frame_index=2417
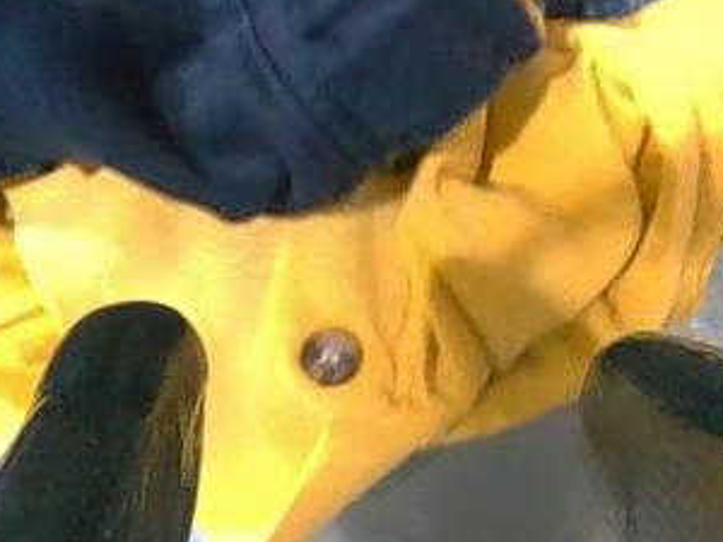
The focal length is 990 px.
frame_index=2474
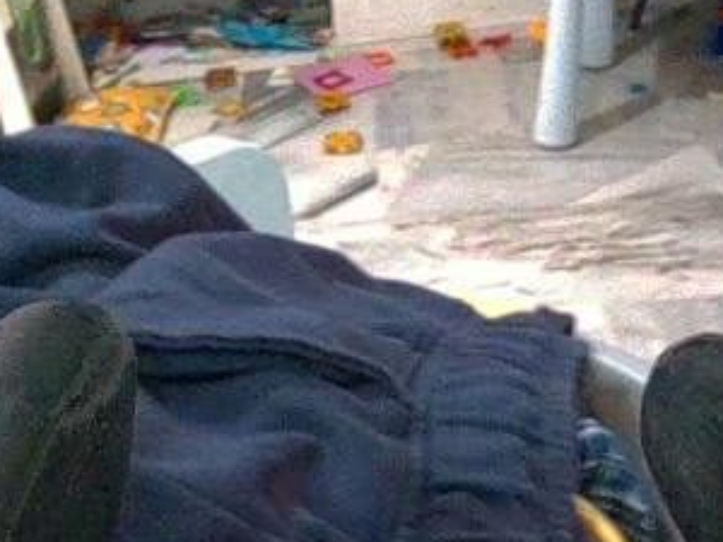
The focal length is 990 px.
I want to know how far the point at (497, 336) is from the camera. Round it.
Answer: roughly 0.29 m
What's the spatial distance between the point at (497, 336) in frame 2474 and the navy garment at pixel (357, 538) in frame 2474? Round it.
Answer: roughly 0.11 m
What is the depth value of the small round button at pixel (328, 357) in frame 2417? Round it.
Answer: roughly 0.20 m
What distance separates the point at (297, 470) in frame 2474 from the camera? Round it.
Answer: roughly 0.21 m
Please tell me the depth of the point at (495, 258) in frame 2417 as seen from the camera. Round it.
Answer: roughly 0.21 m
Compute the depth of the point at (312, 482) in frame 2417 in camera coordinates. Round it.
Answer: roughly 0.20 m
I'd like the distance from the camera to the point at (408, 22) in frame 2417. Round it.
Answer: roughly 0.17 m
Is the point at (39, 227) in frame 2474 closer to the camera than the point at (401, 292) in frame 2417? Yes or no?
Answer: no
